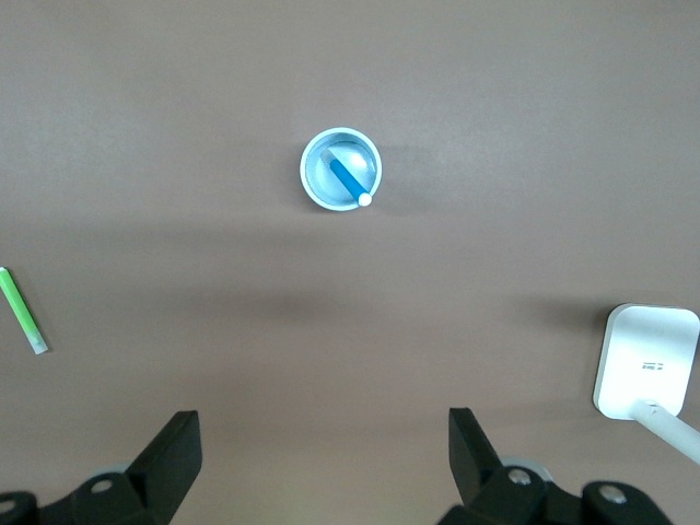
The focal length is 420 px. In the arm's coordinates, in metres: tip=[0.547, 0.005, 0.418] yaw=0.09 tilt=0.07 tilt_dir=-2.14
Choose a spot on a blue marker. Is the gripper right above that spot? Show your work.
Blue marker: pixel (353, 186)
Spot straight below the gripper: (354, 255)
Offset right in the picture ≈ 0.003 m
Offset up in the picture ≈ 0.092 m
Picture right, in the arm's axes = (cos(yaw), sin(yaw)) = (cos(0.09), sin(0.09)) = (0.996, 0.090)
Picture up, in the arm's axes = (-sin(yaw), cos(yaw)) = (-0.090, 0.996)
Move = offset right × picture right + offset up × picture up = 0.003 × (0.996, 0.090) + 0.092 × (-0.090, 0.996) = (-0.005, 0.092) m
Goal = tip + move = (0.547, 0.005) + (-0.005, 0.092) = (0.542, 0.097) m
Distance to move = √((-0.005)² + 0.092²) = 0.092 m
Lined up (within 0.02 m)? 0.092 ≥ 0.02, so no
